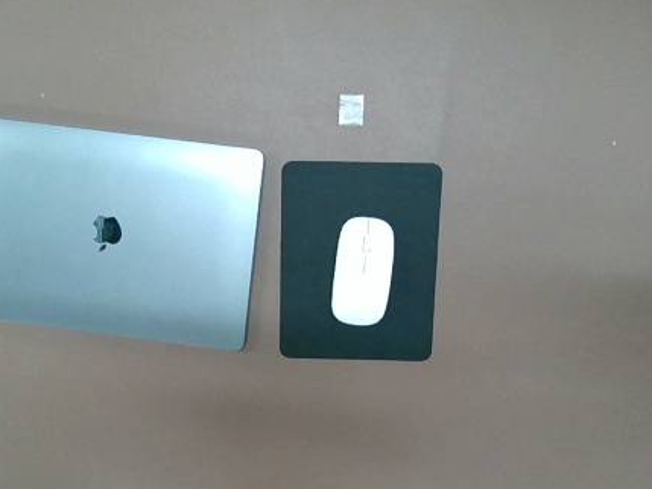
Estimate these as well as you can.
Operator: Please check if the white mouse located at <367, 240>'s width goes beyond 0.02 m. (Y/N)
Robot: Y.
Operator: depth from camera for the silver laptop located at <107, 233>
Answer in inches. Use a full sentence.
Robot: The z-distance from the camera to the silver laptop located at <107, 233> is 24 in.
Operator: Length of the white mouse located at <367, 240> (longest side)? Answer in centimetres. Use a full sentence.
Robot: Along its longest axis, the white mouse located at <367, 240> measures 12 cm.
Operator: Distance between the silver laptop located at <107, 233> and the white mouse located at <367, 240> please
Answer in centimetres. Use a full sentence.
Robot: The estimated distance from the white mouse located at <367, 240> to the silver laptop located at <107, 233> is 27 cm.
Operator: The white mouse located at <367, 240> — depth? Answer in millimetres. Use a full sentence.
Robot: Relative to the camera, the white mouse located at <367, 240> sits at a depth of 613 mm.
